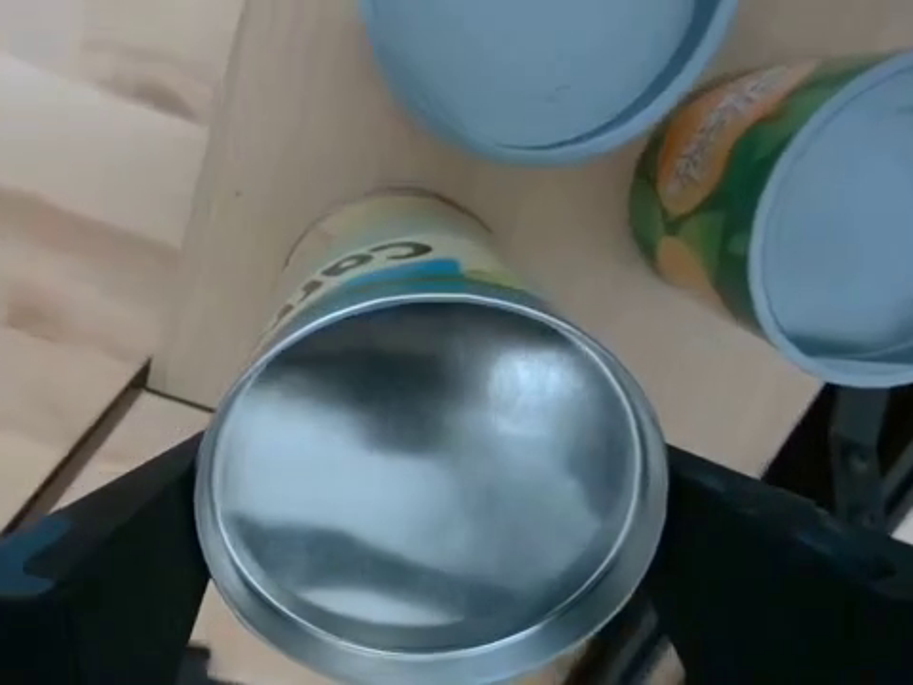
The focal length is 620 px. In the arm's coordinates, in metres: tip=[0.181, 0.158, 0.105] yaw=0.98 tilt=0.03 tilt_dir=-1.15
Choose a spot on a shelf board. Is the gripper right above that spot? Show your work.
Shelf board: at (316, 132)
Spot straight below the gripper: (428, 452)
Gap right in the picture ≈ -0.026 m
Gap up in the picture ≈ 0.050 m
Picture right, in the arm's axes = (cos(yaw), sin(yaw)) = (cos(0.98), sin(0.98)) = (0.557, 0.830)
Picture up, in the arm's axes = (-sin(yaw), cos(yaw)) = (-0.830, 0.557)
Move = gap right × picture right + gap up × picture up = -0.026 × (0.557, 0.830) + 0.050 × (-0.830, 0.557) = (-0.056, 0.006) m
Target = tip + move = (0.181, 0.158) + (-0.056, 0.006) = (0.125, 0.164) m
Distance to move = √((-0.056)² + 0.006²) = 0.056 m
Lined up (within 0.02 m)? 0.056 ≥ 0.02, so no
